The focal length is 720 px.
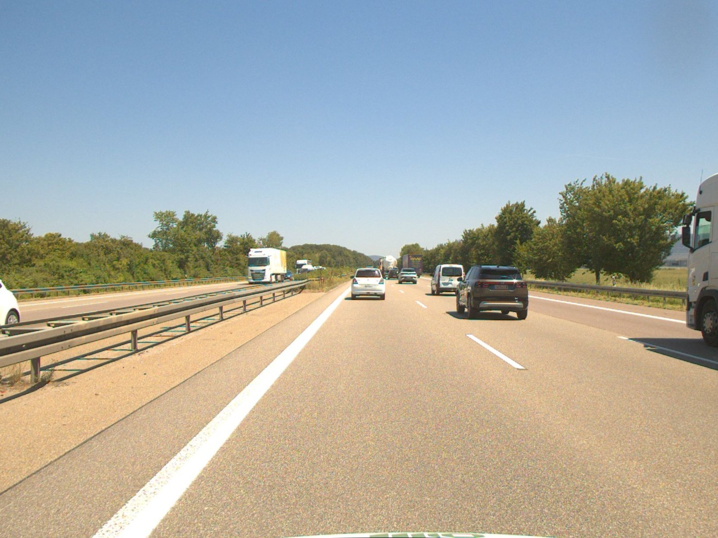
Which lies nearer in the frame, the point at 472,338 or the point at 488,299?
the point at 472,338

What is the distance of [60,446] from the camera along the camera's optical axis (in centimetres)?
627

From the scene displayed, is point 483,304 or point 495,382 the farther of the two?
point 483,304

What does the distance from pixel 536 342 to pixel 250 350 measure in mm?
6207

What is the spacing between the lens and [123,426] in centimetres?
710

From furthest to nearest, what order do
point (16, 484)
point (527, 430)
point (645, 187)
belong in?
point (645, 187) > point (527, 430) > point (16, 484)

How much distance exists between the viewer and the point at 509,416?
25.1ft

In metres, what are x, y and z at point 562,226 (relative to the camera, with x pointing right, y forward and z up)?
(18.18, 63.93, 3.60)

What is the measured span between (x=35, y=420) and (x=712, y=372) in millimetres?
9469

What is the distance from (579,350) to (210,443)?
9.36 meters

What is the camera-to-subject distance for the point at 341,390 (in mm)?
9184

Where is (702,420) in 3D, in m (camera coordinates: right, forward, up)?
(3.57, 7.41, -1.50)

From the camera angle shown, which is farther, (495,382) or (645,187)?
(645,187)

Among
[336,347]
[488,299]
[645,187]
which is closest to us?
[336,347]

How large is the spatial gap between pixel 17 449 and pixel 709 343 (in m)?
14.1

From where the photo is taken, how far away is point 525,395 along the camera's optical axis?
885 cm

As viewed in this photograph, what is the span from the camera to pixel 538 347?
47.3 ft

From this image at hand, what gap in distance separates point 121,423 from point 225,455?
1662 mm

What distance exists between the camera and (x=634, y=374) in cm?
1072

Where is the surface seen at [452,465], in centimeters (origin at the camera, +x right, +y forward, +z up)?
(73, 566, -147)

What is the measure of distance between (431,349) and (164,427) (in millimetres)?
7645

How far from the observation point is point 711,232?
593 inches

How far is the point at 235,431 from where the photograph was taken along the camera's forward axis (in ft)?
22.7
